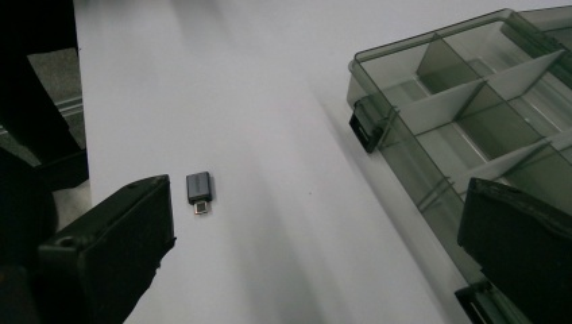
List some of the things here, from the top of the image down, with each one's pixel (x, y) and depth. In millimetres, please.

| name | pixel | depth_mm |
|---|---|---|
| clear plastic compartment box | [489, 96] | 176 |
| gray USB adapter | [198, 188] | 182 |

